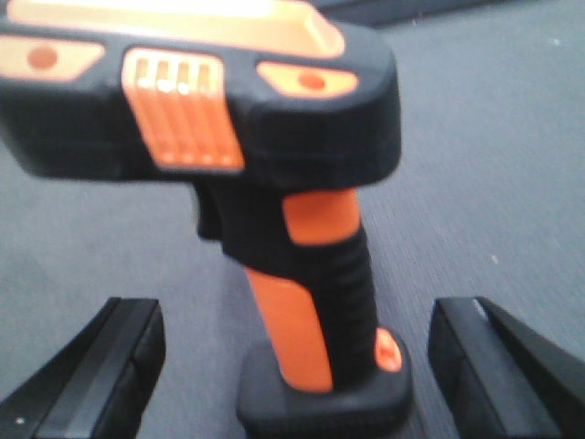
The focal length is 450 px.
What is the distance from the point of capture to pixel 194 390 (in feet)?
0.758

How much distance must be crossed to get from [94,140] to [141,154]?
10 millimetres

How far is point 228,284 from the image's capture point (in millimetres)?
289

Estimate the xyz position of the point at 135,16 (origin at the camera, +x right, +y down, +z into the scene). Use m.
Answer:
(-0.036, -0.044, 0.106)

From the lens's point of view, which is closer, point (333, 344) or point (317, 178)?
point (317, 178)

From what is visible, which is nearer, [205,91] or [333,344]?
[205,91]

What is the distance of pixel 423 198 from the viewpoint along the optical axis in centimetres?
31.9

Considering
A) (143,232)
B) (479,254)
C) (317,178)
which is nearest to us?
(317,178)

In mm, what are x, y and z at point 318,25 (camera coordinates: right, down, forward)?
(7, -45, 111)

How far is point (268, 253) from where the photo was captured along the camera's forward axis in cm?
14.2

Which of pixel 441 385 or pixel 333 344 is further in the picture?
pixel 333 344

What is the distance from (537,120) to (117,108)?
0.369 metres

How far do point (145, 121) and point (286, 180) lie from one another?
0.034 meters

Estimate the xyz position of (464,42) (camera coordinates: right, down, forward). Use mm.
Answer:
(208, -196, 542)

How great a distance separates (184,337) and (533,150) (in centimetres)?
28.2

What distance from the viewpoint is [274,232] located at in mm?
136

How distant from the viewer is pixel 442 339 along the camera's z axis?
0.097 meters

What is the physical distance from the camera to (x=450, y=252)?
273 mm

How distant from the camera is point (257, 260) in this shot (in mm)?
146

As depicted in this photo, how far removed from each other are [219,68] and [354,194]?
0.058m

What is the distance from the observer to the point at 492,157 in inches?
13.51

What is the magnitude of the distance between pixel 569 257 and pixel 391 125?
201 mm

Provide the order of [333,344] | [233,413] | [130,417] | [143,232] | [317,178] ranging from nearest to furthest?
1. [130,417]
2. [317,178]
3. [333,344]
4. [233,413]
5. [143,232]
